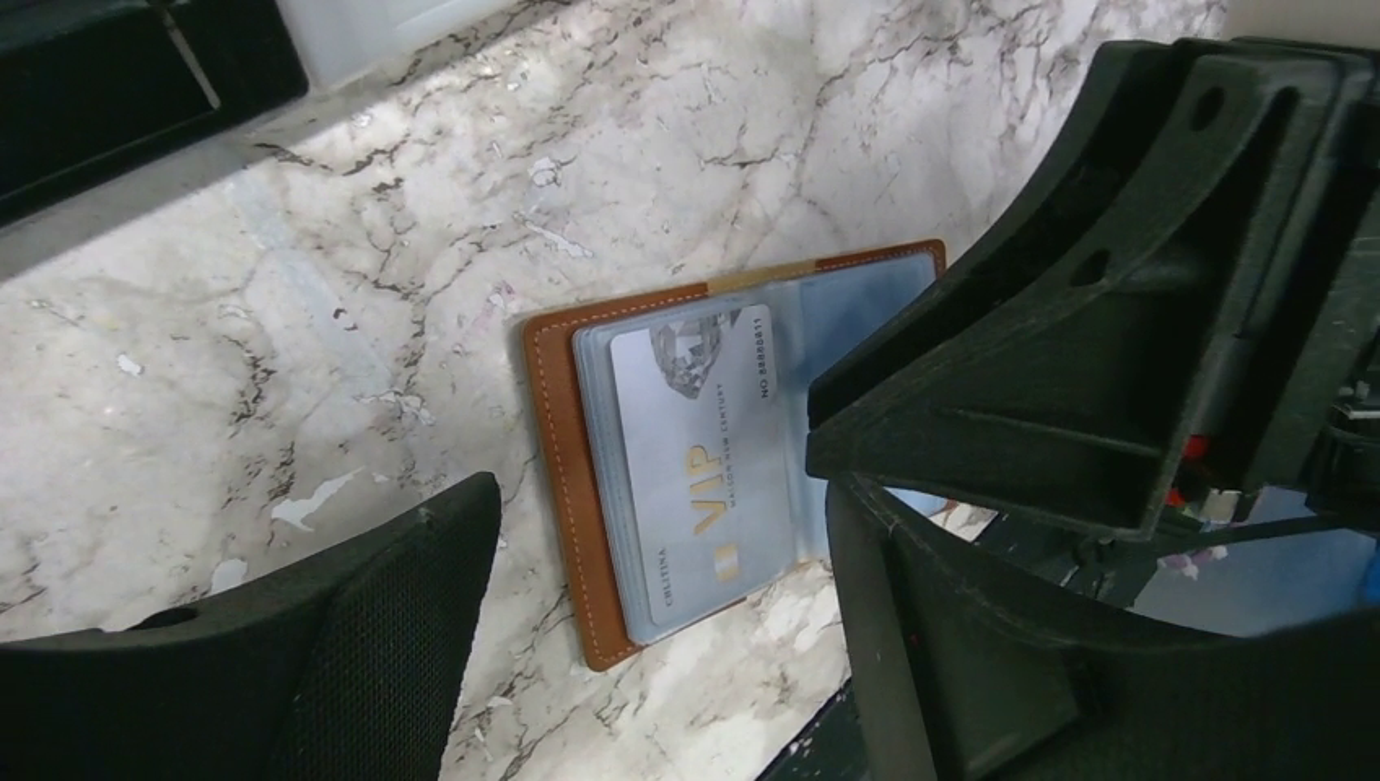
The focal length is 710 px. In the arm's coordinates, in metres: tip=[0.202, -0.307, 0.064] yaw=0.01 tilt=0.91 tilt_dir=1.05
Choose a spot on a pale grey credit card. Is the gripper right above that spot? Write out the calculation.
Pale grey credit card: pixel (702, 414)
Going straight down, the gripper lands at: (570, 450)
Gap right in the picture ≈ 0.038 m
Gap up in the picture ≈ 0.008 m
Picture right, in the arm's axes = (cos(yaw), sin(yaw)) = (cos(0.01), sin(0.01)) = (1.000, 0.010)
Picture up, in the arm's axes = (-sin(yaw), cos(yaw)) = (-0.010, 1.000)
Move = gap right · picture right + gap up · picture up = 0.038 · (1.000, 0.010) + 0.008 · (-0.010, 1.000) = (0.038, 0.008) m
New position = tip + move = (0.202, -0.307) + (0.038, 0.008) = (0.240, -0.299) m
Distance to move = √(0.038² + 0.008²) = 0.039 m
Lined up (within 0.02 m)? 0.039 ≥ 0.02, so no
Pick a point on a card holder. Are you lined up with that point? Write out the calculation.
Card holder: pixel (825, 301)
Going straight down, the gripper lands at: (570, 450)
Gap right in the picture ≈ 0.085 m
Gap up in the picture ≈ 0.040 m
Picture right, in the arm's axes = (cos(yaw), sin(yaw)) = (cos(0.01), sin(0.01)) = (1.000, 0.010)
Picture up, in the arm's axes = (-sin(yaw), cos(yaw)) = (-0.010, 1.000)
Move = gap right · picture right + gap up · picture up = 0.085 · (1.000, 0.010) + 0.040 · (-0.010, 1.000) = (0.085, 0.041) m
New position = tip + move = (0.202, -0.307) + (0.085, 0.041) = (0.287, -0.266) m
Distance to move = √(0.085² + 0.041²) = 0.094 m
Lined up (within 0.02 m)? 0.094 ≥ 0.02, so no
